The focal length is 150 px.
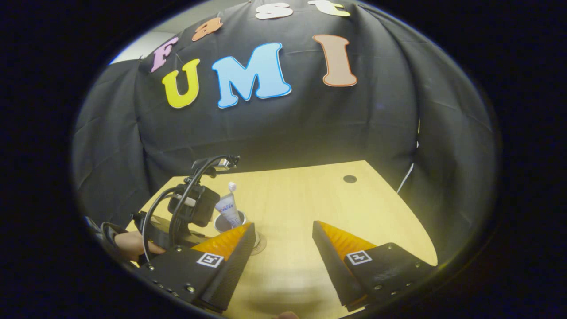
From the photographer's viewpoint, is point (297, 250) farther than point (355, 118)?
No

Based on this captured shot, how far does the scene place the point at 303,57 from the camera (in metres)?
0.415

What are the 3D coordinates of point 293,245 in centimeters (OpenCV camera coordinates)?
(2.4, 23.5, 30.7)

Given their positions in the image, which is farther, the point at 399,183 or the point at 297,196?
the point at 399,183

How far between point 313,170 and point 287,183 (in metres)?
0.145

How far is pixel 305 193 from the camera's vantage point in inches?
19.33

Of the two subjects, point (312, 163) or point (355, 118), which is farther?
point (312, 163)

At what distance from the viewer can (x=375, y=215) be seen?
0.337 metres

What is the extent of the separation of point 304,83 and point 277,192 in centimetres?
49.4

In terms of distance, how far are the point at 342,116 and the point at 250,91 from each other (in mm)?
404

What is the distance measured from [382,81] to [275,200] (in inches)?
28.04

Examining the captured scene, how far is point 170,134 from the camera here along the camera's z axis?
666 millimetres

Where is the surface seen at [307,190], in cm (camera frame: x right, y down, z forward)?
(8.5, 11.1, 50.5)

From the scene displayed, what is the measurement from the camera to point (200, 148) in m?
0.694

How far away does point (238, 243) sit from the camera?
9.9 cm

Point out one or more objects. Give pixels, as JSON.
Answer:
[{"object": "white cable", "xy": [405, 179]}]

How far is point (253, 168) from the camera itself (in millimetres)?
712

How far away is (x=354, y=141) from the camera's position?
593 mm
